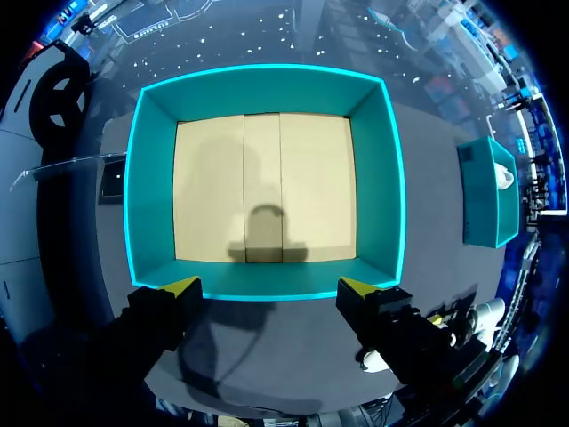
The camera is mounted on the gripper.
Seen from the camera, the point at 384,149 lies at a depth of 0.231m.
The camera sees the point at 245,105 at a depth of 0.293m.
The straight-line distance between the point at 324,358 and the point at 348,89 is 0.558m.
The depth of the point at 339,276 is 0.249m.
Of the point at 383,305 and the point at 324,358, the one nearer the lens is the point at 383,305.
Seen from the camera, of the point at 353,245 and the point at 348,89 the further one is the point at 353,245.
